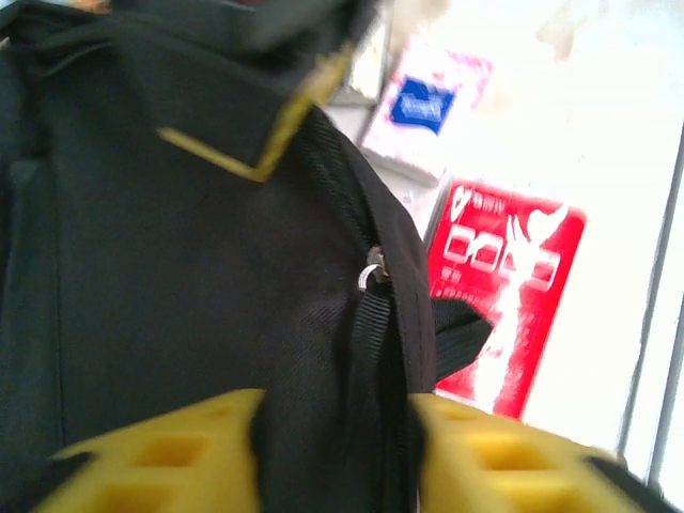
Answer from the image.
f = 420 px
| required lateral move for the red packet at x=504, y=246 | Right. |
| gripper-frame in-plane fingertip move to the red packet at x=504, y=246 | 4 inches to the right / 1 inch down. |
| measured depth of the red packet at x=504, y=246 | 10 inches. |
